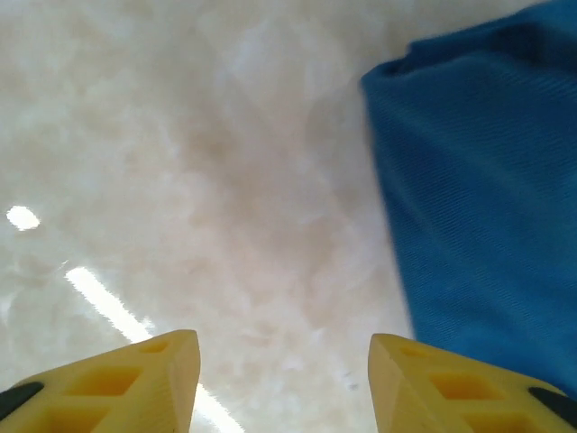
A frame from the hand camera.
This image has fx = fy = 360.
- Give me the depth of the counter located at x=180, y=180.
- 17.6 centimetres
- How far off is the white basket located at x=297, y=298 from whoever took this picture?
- Not in the image
